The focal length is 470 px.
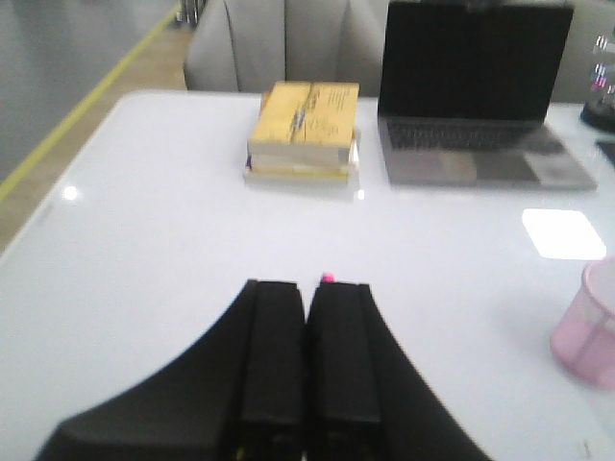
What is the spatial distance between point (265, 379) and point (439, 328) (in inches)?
17.62

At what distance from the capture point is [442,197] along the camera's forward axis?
66.5cm

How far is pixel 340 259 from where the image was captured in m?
0.57

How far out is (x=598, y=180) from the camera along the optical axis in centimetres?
71.0

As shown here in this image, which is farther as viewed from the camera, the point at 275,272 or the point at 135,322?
the point at 275,272

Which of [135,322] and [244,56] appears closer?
[135,322]

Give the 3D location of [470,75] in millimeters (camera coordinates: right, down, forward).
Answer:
(275, -227, 805)

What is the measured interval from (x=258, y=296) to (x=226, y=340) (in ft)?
0.06

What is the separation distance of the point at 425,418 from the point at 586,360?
1.455 feet

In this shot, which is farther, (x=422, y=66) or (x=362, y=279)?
(x=422, y=66)

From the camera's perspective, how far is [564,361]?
454 mm

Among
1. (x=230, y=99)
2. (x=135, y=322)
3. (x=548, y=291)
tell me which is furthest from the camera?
(x=230, y=99)

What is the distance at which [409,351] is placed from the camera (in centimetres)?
47.1

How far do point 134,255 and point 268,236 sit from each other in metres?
0.16

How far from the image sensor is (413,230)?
2.004ft

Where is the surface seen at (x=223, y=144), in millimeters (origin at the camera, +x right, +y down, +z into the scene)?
(-138, -105, 763)

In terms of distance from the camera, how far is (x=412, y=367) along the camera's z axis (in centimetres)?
8.6

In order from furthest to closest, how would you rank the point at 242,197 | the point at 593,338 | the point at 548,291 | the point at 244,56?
the point at 244,56, the point at 242,197, the point at 548,291, the point at 593,338

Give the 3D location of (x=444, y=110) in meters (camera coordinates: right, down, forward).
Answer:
(0.241, -0.174, 0.837)

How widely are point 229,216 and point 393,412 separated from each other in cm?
56.3

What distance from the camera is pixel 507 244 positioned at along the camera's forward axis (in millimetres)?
594

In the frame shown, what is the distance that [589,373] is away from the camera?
437 millimetres

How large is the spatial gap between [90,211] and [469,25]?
0.64 m
